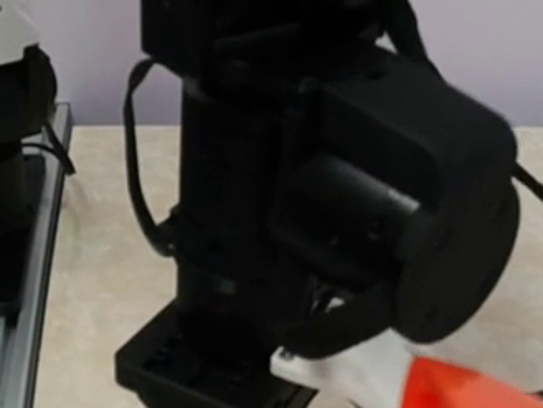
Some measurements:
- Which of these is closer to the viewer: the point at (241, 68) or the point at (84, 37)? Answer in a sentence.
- The point at (241, 68) and the point at (84, 37) differ in depth, and the closer of them is the point at (241, 68).
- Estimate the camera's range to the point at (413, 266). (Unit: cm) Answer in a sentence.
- The point at (413, 266) has a depth from the camera of 22.7 centimetres.
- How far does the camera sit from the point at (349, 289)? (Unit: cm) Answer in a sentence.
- Relative to the camera, the point at (349, 289) sits at a depth of 24.7 centimetres.
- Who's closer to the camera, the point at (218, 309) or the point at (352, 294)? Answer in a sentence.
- In the depth comparison of the point at (218, 309) and the point at (352, 294), the closer one is the point at (352, 294).
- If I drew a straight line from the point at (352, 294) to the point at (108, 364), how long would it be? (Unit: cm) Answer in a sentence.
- The 3D distance between the point at (352, 294) and the point at (108, 364) comes to 27.1 centimetres.
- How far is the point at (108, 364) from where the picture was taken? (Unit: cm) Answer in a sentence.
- The camera is separated from the point at (108, 364) by 48.2 centimetres.
